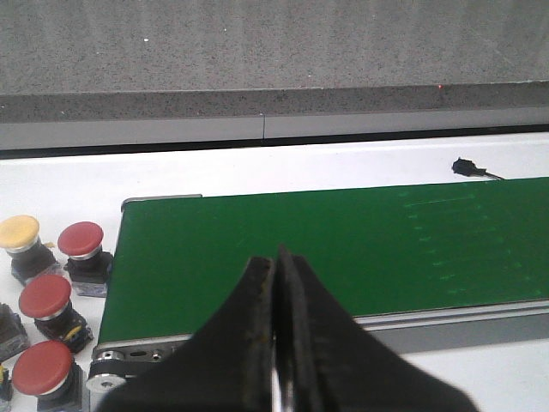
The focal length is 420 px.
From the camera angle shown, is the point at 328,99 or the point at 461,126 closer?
the point at 328,99

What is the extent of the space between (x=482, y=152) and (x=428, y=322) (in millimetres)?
356

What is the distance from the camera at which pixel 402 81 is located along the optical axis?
0.567 meters

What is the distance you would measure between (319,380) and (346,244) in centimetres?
33.8

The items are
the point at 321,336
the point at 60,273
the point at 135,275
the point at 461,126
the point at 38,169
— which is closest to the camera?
the point at 321,336

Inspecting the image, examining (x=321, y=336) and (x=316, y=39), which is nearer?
(x=321, y=336)

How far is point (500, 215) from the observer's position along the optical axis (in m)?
0.426

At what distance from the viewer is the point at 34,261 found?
404 millimetres

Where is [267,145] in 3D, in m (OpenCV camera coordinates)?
(-0.012, -0.061, 0.615)

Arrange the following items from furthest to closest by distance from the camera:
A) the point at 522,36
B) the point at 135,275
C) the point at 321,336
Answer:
1. the point at 522,36
2. the point at 135,275
3. the point at 321,336

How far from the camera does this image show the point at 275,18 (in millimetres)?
715

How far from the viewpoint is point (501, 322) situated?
386 millimetres

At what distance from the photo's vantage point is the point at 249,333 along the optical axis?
0.244 ft

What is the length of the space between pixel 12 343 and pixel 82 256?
0.306ft

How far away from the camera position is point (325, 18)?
2.368ft

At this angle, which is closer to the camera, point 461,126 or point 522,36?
point 461,126

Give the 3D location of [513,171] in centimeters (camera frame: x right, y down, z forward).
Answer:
(33.0, -2.2, 58.8)

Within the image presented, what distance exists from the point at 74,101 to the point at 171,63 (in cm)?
13.5

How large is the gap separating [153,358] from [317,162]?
1.146 feet

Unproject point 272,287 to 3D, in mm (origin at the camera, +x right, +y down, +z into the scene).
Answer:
(-1, 25, 103)

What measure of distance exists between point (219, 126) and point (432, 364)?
1.258 feet

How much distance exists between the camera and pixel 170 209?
1.369 feet

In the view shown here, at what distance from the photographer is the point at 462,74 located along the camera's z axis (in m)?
0.588
